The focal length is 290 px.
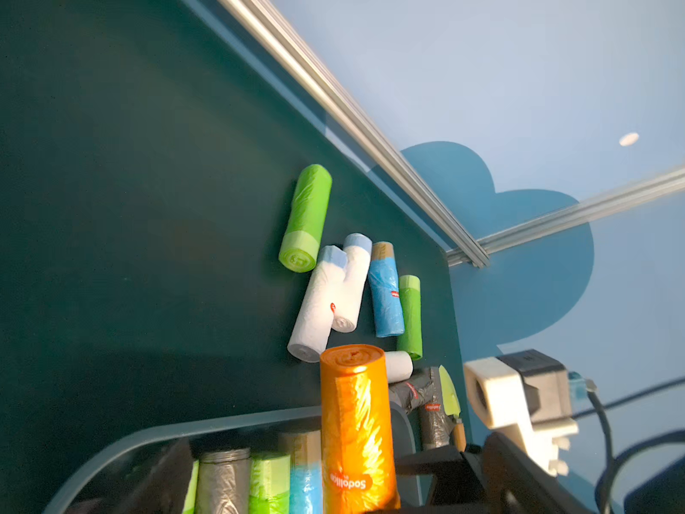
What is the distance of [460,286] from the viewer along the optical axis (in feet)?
2.53

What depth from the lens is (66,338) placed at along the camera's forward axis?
0.19 metres

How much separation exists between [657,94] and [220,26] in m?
0.63

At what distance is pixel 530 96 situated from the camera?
1.539 ft

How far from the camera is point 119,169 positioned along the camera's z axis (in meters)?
0.25

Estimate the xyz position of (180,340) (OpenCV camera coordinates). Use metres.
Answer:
(-0.144, 0.070, 0.247)

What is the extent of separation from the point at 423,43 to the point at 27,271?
0.48m

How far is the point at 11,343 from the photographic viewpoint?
17.3 cm

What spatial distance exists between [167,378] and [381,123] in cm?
47.6

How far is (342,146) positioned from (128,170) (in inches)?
14.18

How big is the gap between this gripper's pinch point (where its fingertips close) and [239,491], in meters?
0.18

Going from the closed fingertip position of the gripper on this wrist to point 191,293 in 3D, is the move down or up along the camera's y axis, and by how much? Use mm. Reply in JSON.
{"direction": "up", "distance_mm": 23}

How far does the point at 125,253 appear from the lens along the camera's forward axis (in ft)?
0.77

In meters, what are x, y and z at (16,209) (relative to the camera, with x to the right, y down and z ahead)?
(-0.227, -0.031, 0.195)

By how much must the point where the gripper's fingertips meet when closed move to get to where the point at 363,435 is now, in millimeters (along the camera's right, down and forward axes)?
(13, 27, 46)

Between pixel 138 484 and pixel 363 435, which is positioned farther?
pixel 363 435

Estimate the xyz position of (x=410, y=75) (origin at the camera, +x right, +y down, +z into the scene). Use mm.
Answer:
(102, -253, 450)

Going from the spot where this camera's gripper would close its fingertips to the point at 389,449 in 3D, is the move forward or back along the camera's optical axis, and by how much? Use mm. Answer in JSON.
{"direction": "forward", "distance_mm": 52}

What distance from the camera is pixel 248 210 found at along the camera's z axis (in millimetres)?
344

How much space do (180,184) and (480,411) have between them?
31.0 cm

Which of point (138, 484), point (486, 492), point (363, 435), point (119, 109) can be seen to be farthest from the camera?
point (119, 109)

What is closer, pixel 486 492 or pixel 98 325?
pixel 486 492

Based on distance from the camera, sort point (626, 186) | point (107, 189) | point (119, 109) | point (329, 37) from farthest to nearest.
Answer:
point (626, 186) → point (329, 37) → point (119, 109) → point (107, 189)

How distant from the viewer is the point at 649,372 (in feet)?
1.70

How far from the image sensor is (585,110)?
0.48 m

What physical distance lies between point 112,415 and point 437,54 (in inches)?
20.83

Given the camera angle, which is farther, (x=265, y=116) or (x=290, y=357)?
(x=265, y=116)
